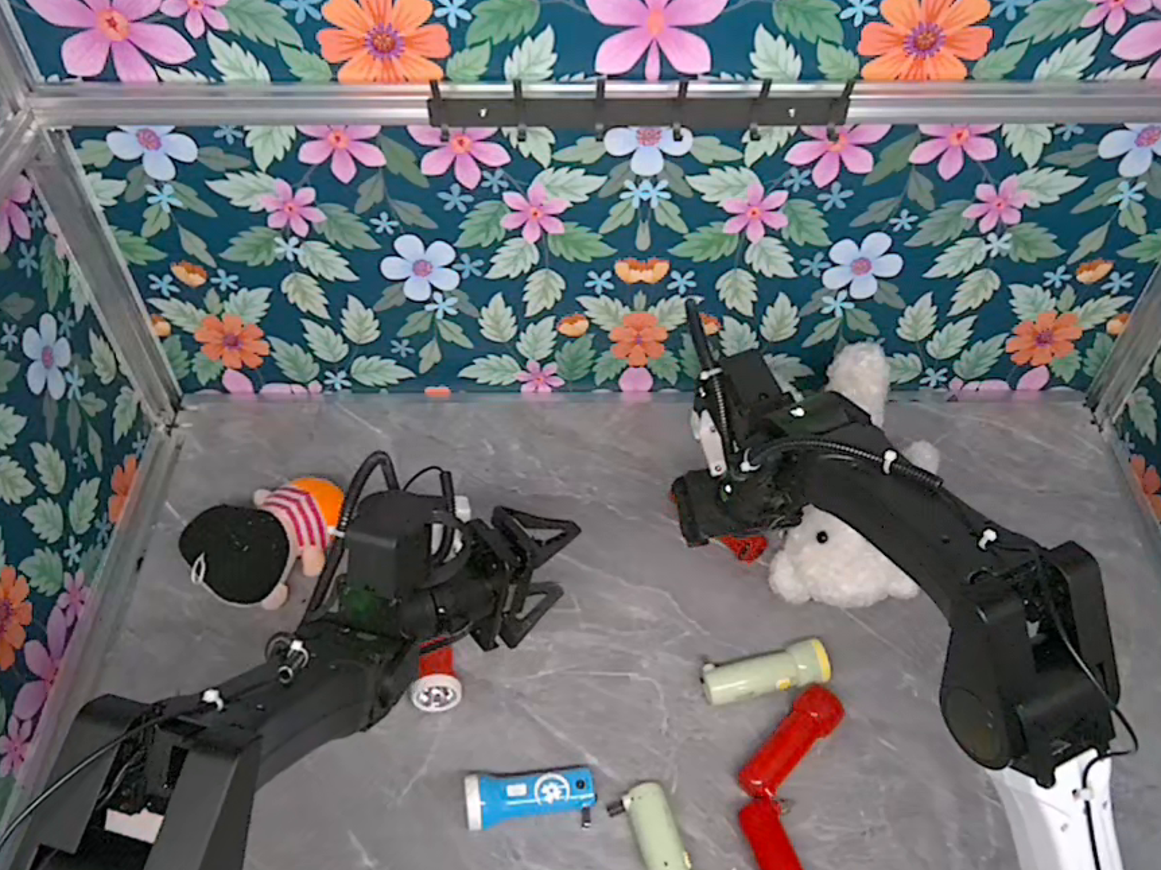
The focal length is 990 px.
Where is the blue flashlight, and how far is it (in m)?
(485, 797), 0.862 m
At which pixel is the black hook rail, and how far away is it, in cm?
(520, 116), 93.7 cm
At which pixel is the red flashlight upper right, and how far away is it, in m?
(816, 713), 0.926 m
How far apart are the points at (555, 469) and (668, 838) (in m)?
0.460
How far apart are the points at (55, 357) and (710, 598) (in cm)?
74.0
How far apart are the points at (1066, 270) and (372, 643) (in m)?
0.889
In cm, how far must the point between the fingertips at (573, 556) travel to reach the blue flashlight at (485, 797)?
22.4
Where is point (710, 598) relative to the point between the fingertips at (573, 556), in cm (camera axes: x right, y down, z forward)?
14.3, 5.4, 15.0
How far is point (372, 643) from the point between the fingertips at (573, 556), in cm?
23.8
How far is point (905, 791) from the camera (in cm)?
91.5
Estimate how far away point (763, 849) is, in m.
0.856
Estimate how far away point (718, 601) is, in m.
1.042
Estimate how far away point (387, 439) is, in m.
1.195
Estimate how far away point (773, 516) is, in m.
0.926
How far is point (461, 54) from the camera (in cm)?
92.4
